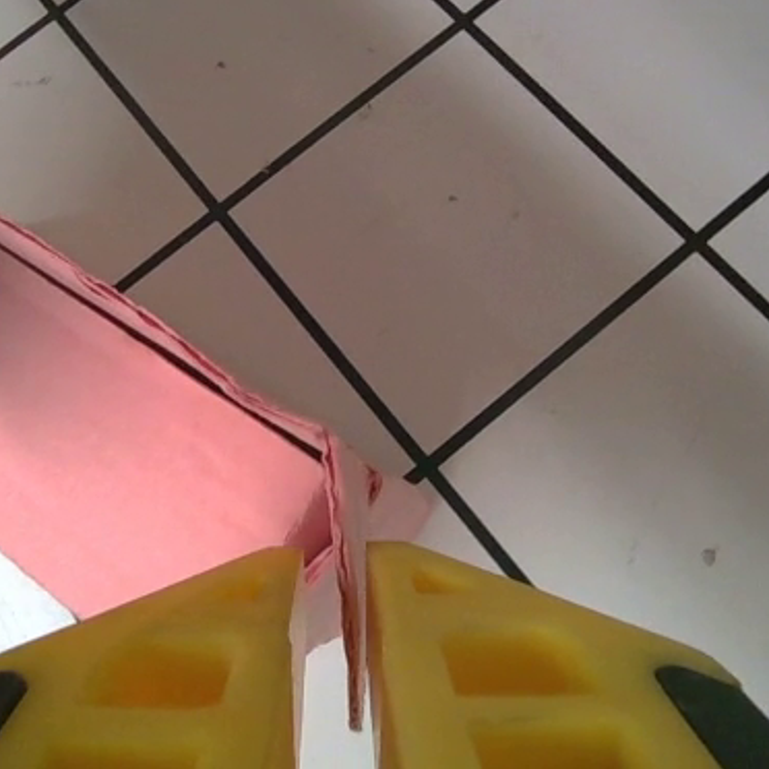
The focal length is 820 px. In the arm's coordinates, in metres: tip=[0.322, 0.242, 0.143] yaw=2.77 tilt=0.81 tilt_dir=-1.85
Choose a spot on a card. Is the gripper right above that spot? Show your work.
Card: at (50, 404)
Going straight down, the gripper lands at: (381, 583)
Gap right in the image ~ -0.049 m
Gap up in the image ~ 0.028 m
Image right, in the arm's axes = (cos(yaw), sin(yaw)) = (cos(2.77), sin(2.77)) = (-0.932, 0.363)
Image up, in the arm's axes = (-sin(yaw), cos(yaw)) = (-0.363, -0.932)
Move = gap right * image right + gap up * image up = -0.049 * (-0.932, 0.363) + 0.028 * (-0.363, -0.932) = (0.036, -0.044) m
New position = tip + move = (0.322, 0.242) + (0.036, -0.044) = (0.358, 0.198) m
Distance to move = sqrt(0.036**2 + (-0.044)**2) = 0.057 m
Lined up (within 0.02 m)? 0.057 >= 0.02, so no
